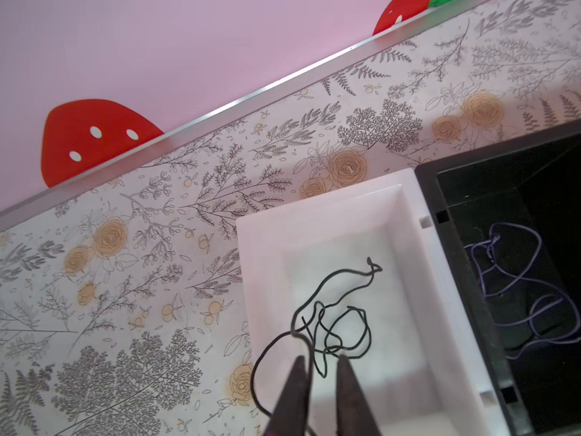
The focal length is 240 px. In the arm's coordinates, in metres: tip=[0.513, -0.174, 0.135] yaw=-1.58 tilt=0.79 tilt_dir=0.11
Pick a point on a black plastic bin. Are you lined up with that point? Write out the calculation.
Black plastic bin: pixel (561, 180)
Going straight down, the gripper lands at: (341, 334)
Gap right in the picture: about 0.159 m
Gap up in the picture: about 0.098 m
Picture right, in the arm's axes = (cos(yaw), sin(yaw)) = (cos(-1.58), sin(-1.58)) = (-0.009, -1.000)
Picture up, in the arm's axes = (-sin(yaw), cos(yaw)) = (1.000, -0.009)
Move = gap right * picture right + gap up * picture up = 0.159 * (-0.009, -1.000) + 0.098 * (1.000, -0.009) = (0.097, -0.160) m
New position = tip + move = (0.513, -0.174) + (0.097, -0.160) = (0.610, -0.334) m
Length of the move = sqrt(0.097^2 + (-0.160)^2) = 0.187 m
Lined up (within 0.02 m)? 0.187 >= 0.02, so no
